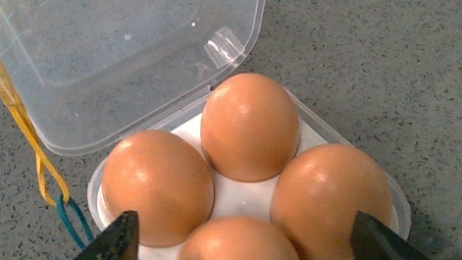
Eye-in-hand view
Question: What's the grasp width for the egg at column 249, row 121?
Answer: 1.6 in

